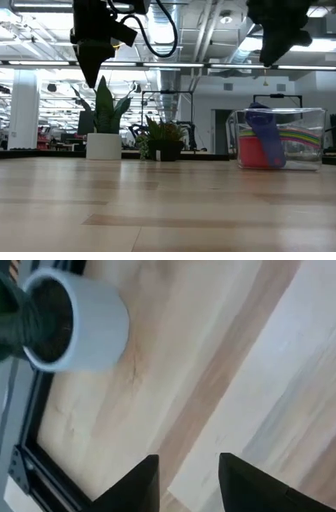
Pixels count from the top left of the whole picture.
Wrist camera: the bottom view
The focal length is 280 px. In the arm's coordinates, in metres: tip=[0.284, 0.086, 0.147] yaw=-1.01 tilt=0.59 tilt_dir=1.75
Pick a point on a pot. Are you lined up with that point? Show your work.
Pot: at (69, 319)
Spot straight below the gripper: (271, 416)
Error right in the image ≈ -0.176 m
Error up in the image ≈ 0.092 m
Image right, in the arm's axes = (cos(yaw), sin(yaw)) = (cos(-1.01), sin(-1.01)) = (0.532, -0.847)
Image up, in the arm's axes = (-sin(yaw), cos(yaw)) = (0.847, 0.532)
Move = error right × image right + error up × image up = -0.176 × (0.532, -0.847) + 0.092 × (0.847, 0.532) = (-0.016, 0.198) m
Goal = tip + move = (0.284, 0.086) + (-0.016, 0.198) = (0.268, 0.284) m
Distance to move = √((-0.016)² + 0.198²) = 0.199 m
Lined up (within 0.02 m)? 0.199 ≥ 0.02, so no
